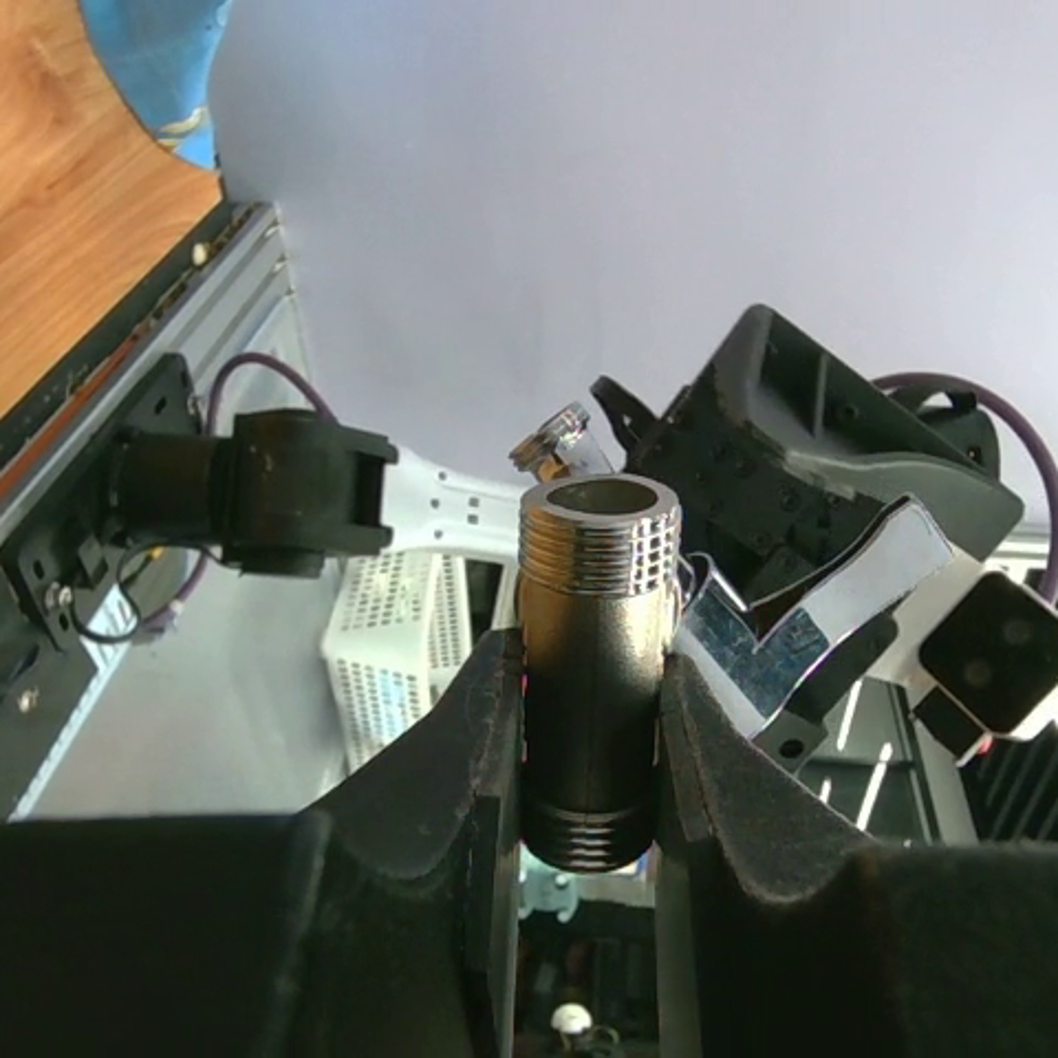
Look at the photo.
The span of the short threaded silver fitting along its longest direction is 51mm.
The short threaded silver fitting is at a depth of 117mm.
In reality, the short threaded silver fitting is 17mm wide.
